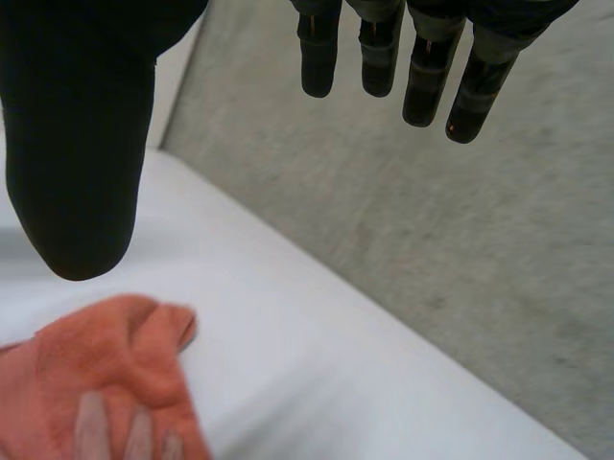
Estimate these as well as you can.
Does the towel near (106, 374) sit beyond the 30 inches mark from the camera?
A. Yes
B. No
B

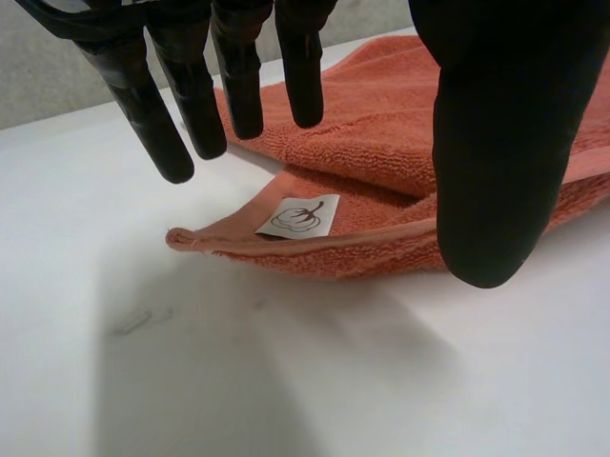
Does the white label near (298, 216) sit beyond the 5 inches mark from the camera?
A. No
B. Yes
B

